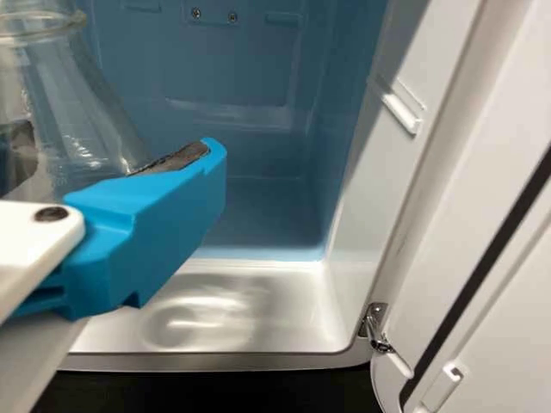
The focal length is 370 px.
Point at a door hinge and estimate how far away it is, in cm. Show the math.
Location: (372, 327)
Edges: (371, 303), (379, 353)
Apparent size = √((379 − 371)² + (353 − 303)²) = 51 px
Physical size ≈ 3.0 cm
Distance from the camera = focal length × physical size ÷ apparent size = 370 × 3.0 ÷ 51 = 21.8 cm
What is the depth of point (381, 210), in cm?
20.7
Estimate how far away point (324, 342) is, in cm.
25.9
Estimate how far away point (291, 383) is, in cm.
26.4
